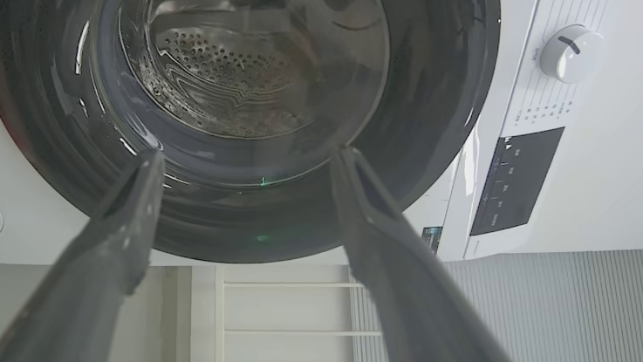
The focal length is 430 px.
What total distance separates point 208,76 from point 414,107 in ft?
0.765

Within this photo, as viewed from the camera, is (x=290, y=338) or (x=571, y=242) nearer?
(x=571, y=242)

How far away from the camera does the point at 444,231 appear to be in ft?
1.989

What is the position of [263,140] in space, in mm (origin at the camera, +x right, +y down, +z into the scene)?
(-74, -51, 532)

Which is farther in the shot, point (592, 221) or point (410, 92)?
point (592, 221)

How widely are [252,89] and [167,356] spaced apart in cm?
170.4

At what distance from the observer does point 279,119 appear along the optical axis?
0.518 metres

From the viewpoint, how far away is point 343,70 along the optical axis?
1.537 ft

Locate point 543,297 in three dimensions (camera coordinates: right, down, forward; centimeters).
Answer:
(84.3, 44.4, 184.1)

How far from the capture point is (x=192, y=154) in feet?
1.708

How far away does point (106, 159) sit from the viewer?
454 mm

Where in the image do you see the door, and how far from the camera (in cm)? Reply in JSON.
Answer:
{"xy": [30, 51], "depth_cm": 37.0}

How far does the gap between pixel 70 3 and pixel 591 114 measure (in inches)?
23.32

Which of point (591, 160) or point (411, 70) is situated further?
point (591, 160)

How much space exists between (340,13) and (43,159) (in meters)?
0.354

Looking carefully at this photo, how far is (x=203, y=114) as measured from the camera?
0.517 metres

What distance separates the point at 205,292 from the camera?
204.2 cm

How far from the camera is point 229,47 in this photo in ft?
1.528
